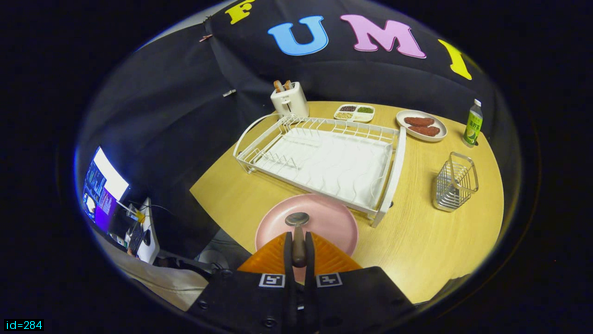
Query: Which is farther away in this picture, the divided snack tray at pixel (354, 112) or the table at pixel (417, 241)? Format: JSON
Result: {"value": "divided snack tray"}
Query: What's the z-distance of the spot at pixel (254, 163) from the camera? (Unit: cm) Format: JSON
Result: {"value_cm": 49.6}
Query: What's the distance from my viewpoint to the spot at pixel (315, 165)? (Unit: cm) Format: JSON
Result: {"value_cm": 39.5}
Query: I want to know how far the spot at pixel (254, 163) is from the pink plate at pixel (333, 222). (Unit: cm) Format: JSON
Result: {"value_cm": 34.8}
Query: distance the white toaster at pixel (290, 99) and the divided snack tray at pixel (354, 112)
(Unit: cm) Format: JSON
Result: {"value_cm": 26.0}
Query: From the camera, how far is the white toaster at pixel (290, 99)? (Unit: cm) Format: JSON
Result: {"value_cm": 50.7}
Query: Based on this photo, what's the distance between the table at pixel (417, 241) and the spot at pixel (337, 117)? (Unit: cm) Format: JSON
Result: {"value_cm": 53.9}
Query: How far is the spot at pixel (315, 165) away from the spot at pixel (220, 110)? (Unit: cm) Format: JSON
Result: {"value_cm": 89.0}
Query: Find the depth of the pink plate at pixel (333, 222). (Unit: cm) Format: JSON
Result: {"value_cm": 26.7}
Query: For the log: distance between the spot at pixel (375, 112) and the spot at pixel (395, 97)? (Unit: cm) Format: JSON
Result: {"value_cm": 20.8}
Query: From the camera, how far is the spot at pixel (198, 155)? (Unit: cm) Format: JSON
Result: {"value_cm": 83.6}
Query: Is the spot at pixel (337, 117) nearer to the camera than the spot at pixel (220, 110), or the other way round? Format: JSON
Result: {"value": "spot at pixel (337, 117)"}
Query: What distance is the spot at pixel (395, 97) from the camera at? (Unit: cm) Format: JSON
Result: {"value_cm": 54.2}
